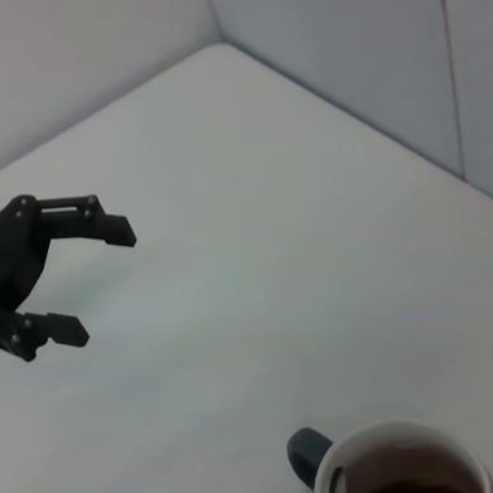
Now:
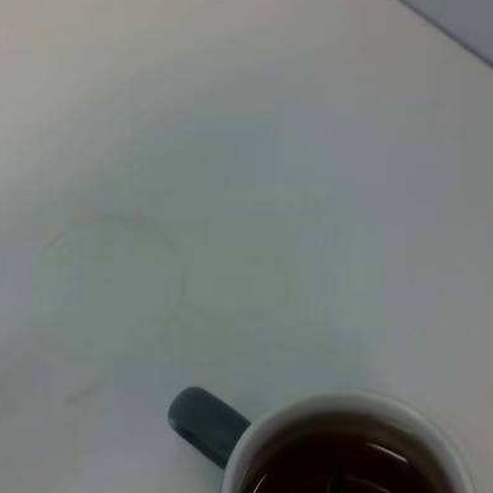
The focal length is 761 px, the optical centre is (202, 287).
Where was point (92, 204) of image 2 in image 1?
[246, 335]
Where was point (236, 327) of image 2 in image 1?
[346, 415]
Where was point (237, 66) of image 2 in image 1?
[354, 242]
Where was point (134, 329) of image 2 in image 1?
[272, 417]
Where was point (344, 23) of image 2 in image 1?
[434, 210]
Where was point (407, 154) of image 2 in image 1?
[481, 295]
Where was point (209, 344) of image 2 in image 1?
[326, 427]
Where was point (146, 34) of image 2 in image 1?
[290, 225]
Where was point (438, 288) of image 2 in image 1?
out of view
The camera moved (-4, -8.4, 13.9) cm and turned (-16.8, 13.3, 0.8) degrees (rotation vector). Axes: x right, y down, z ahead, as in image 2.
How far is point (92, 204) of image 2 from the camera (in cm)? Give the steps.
In image 1: (246, 335)
Lens distortion: small
Corrected for the turn = (246, 335) rotated by (16.8, -13.3, -0.8) degrees = (65, 107)
Parallax in y = 107 - 204 = -97 px
Pixels from centre = 107 - 287 = -180 px
Depth = (focal length × move down - pixels from centre × move ahead) / parallax = (761 × (-8.4) - (-180) × 13.9) / (-97) = (-6392.4 - (-2502)) / (-97) = -3890.4 / (-97) = 40.1 cm
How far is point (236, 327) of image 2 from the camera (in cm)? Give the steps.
In image 1: (346, 415)
Lens distortion: small
Corrected for the turn = (346, 415) rotated by (16.8, -13.3, -0.8) degrees = (166, 188)
Parallax in y = 188 - 327 = -139 px
Pixels from centre = 188 - 287 = -99 px
Depth = (focal length × move down - pixels from centre × move ahead) / parallax = (761 × (-8.4) - (-99) × 13.9) / (-139) = (-6392.4 - (-1376.1)) / (-139) = -5016.3 / (-139) = 36.1 cm
